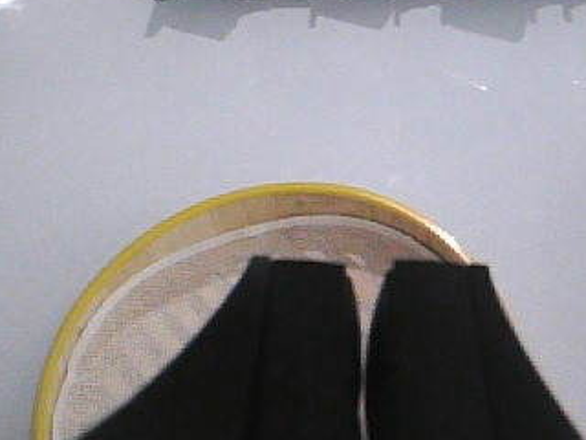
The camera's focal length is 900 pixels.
> How far does the camera sit from the point at x=308, y=28?
64.3 centimeters
> How far does the camera sit from the point at x=46, y=187?
58.7 centimeters
> How far does the camera sit from the point at x=557, y=363?
46.4 centimeters
> How far does the camera sit from the point at x=451, y=292?
10.8 centimeters
> How far does the camera sit from the point at x=218, y=431?
8.0 centimeters
> How far does the camera sit from the point at x=339, y=165?
56.3 centimeters
